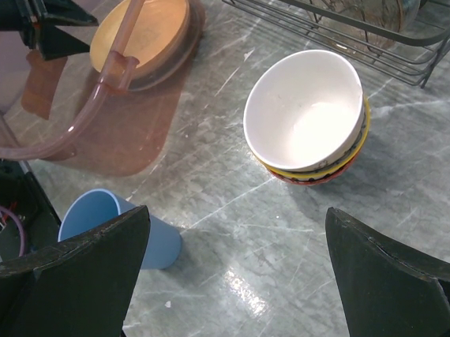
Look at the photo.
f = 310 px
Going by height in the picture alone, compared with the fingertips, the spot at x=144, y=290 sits lower.
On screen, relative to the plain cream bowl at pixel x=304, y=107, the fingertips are lower.
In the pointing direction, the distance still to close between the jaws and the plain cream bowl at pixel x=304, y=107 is 7.7 inches.
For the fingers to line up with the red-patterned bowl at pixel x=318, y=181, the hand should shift 3.0 inches right.
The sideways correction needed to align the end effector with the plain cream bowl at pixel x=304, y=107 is 2.6 inches right.
